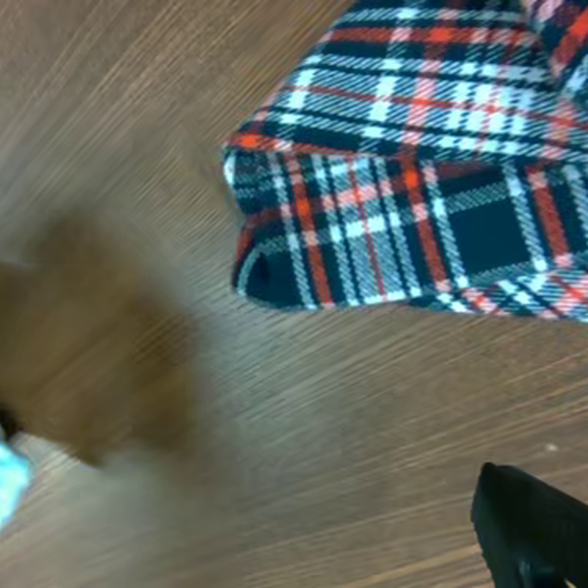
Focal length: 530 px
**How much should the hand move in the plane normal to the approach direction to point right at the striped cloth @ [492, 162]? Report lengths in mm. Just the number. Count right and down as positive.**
[80, -40]

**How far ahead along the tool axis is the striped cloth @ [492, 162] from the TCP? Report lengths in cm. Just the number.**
9.3

